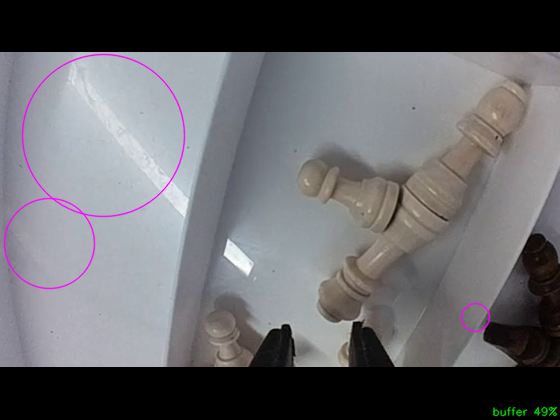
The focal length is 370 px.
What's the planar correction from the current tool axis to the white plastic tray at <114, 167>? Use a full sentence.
The lateral and vertical move bringing the gripper in line with the white plastic tray at <114, 167> is 7.2 cm left and 3.4 cm up.
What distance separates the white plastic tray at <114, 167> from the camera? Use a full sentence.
The distance from the camera to the white plastic tray at <114, 167> is 11.5 cm.
